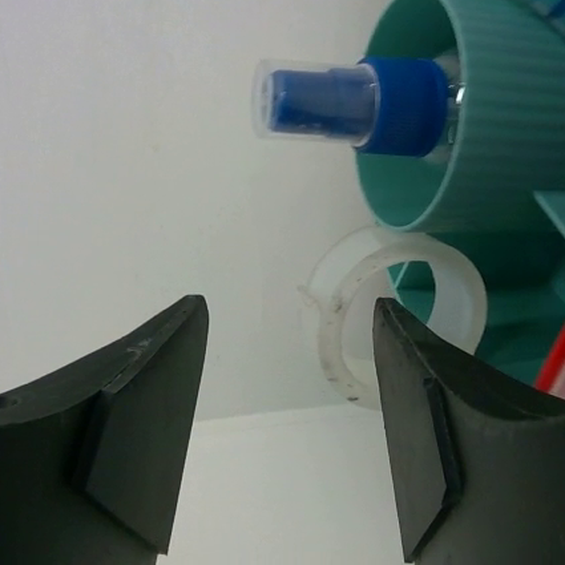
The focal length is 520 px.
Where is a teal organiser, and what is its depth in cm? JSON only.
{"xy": [551, 176], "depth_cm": 11.9}
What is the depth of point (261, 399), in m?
0.476
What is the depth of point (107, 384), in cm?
8.6
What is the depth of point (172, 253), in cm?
40.9
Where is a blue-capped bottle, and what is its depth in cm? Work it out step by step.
Pixel: (379, 105)
Edge pixels: (358, 64), (358, 150)
Apparent span = 150 - 64 = 86 px
True span ≈ 1.9 cm
Distance = focal length · true span / apparent span = 520 · 1.9 / 86 = 11.5 cm
